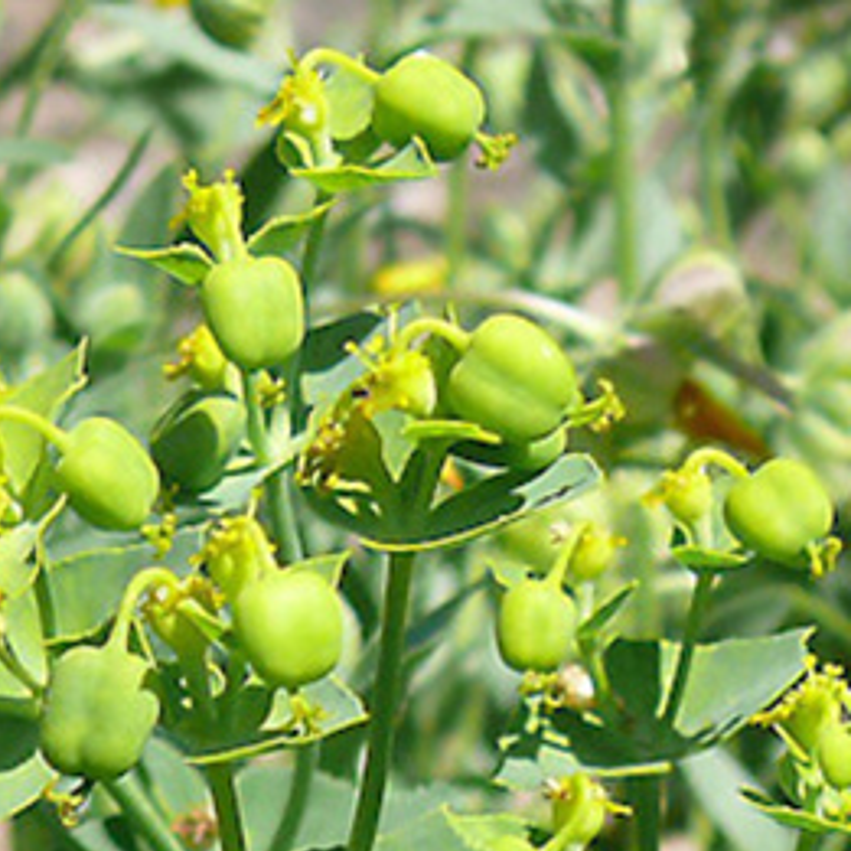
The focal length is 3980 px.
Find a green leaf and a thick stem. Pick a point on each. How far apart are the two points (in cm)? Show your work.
Green leaf: at (643, 699), depth ≈ 15.4 cm
Thick stem: at (379, 728), depth ≈ 13.8 cm
Offset across the image ≈ 1.1 cm
Depth offset = 15.4 - 13.8 = 1.6 cm
Straight-line distance = √(offset across the image² + depth offset²) = √(1.1² + 1.6²) = 1.9 cm
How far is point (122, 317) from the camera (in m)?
0.202
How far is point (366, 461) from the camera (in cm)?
13.7
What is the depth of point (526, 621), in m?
0.143
